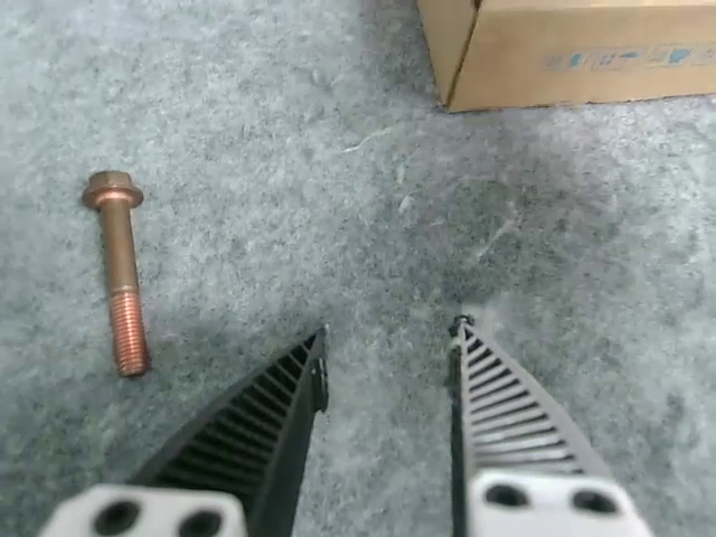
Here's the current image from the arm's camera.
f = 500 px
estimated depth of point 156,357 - 17 cm
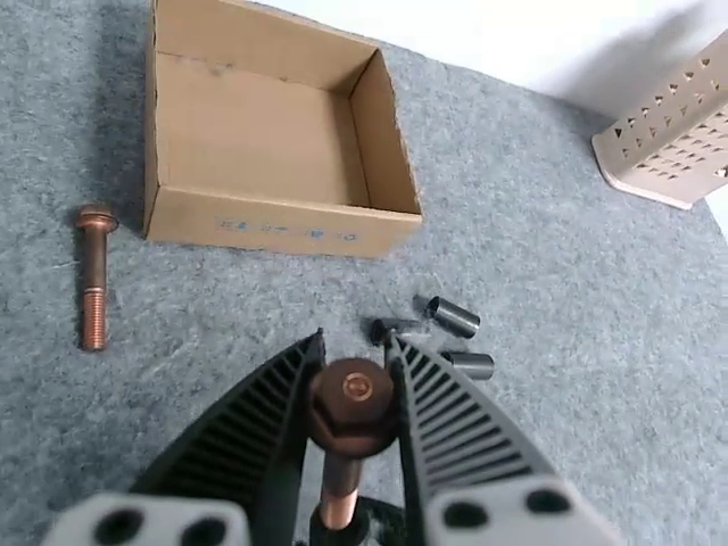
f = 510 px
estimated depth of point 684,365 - 46 cm
